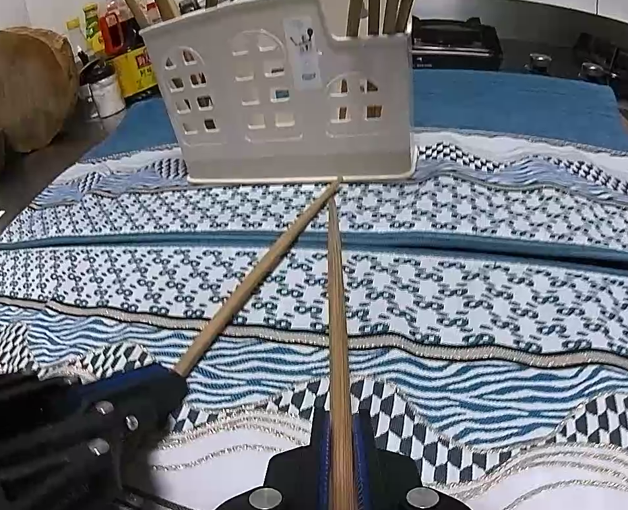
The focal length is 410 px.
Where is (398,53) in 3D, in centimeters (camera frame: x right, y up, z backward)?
(5.1, 13.1, -23.5)

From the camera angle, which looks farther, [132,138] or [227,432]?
[132,138]

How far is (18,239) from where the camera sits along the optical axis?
35.0 centimetres

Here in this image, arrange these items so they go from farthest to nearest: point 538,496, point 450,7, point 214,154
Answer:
1. point 450,7
2. point 214,154
3. point 538,496

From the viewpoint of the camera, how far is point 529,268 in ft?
0.674

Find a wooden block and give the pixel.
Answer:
[17, 88]

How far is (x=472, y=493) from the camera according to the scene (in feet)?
0.403

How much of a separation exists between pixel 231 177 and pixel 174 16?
0.152m

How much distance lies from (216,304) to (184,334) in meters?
0.024

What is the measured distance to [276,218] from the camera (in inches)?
10.74

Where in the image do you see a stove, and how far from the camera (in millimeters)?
(627, 68), 607 millimeters

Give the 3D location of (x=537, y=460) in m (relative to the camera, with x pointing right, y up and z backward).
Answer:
(0.088, -0.077, -0.126)

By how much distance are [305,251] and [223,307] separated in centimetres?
6.2

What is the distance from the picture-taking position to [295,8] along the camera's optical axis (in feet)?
0.725

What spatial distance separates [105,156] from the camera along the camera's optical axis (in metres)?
0.468

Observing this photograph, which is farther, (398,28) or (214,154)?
(214,154)

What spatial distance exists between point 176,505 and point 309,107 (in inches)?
9.72

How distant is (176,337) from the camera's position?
0.684ft

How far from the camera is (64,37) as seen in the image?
2.017 ft
